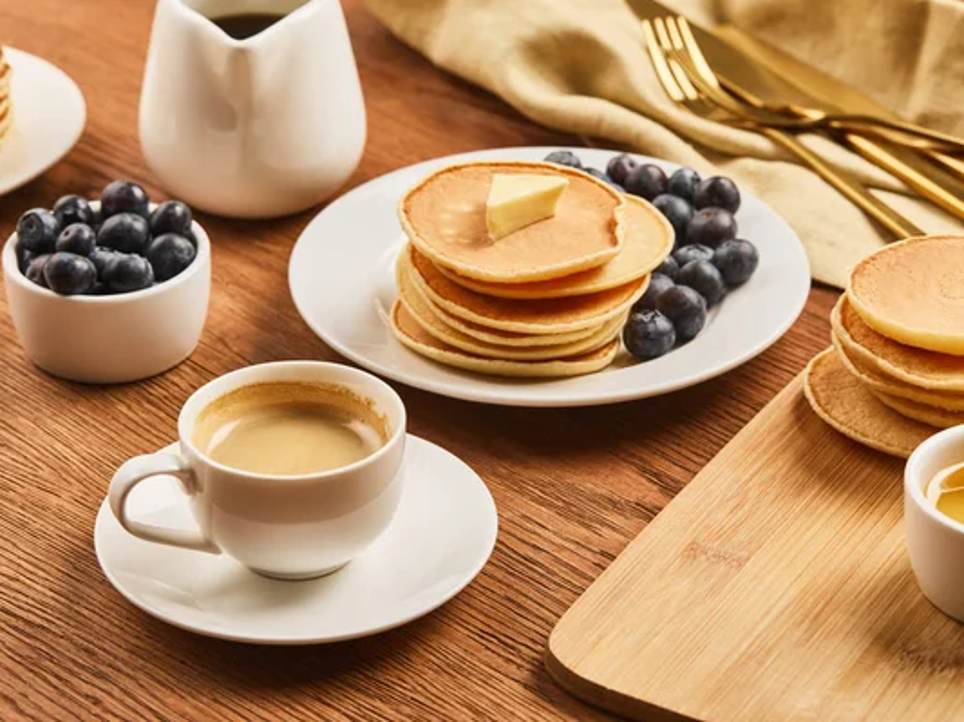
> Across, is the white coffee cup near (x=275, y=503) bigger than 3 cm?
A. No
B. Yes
B
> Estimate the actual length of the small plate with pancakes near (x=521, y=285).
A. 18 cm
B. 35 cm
A
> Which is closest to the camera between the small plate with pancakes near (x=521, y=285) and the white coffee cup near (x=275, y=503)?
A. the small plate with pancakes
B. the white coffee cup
B
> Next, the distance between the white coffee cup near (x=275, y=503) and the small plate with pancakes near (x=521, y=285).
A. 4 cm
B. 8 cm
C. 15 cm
C
